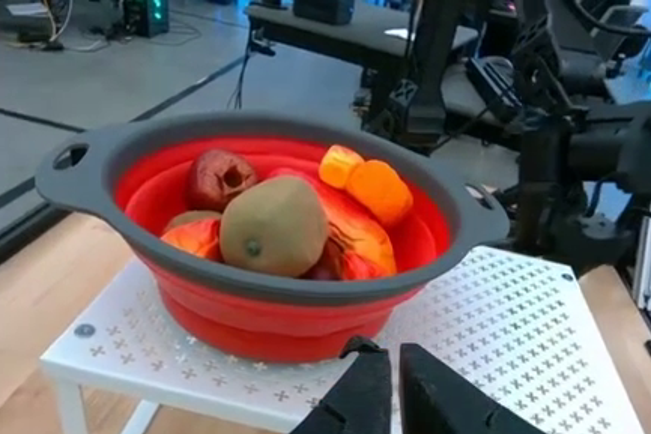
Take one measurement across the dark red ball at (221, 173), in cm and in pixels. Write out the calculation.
True size: about 4.0 cm
Edge pixels: (188, 199), (243, 157)
Size in pixels = sqrt((243 - 188)^2 + (199 - 157)^2) = 69 px
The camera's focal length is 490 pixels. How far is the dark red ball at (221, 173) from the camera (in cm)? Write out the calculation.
Distance from the camera = focal length * true size / size in pixels = 490 * 4.0 / 69 = 28.4 cm
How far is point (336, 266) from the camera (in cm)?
25.5
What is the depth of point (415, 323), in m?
0.30
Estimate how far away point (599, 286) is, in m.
0.67
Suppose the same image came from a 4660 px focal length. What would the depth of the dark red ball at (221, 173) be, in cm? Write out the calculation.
Distance from the camera = focal length * true size / size in pixels = 4660 * 4.0 / 69 = 270.1 cm
